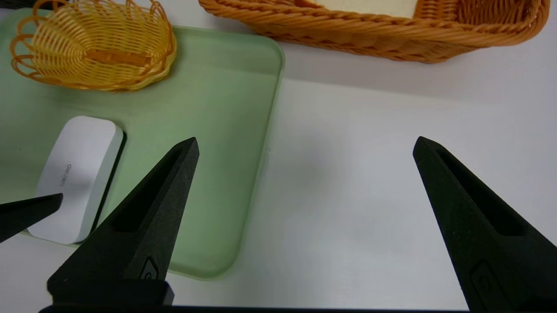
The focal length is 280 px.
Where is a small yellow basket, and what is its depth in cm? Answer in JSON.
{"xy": [109, 56], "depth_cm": 33.1}
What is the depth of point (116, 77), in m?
0.321
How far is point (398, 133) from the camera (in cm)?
29.5
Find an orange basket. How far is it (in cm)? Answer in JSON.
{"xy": [370, 30], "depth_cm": 23.4}
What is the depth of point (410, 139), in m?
0.292
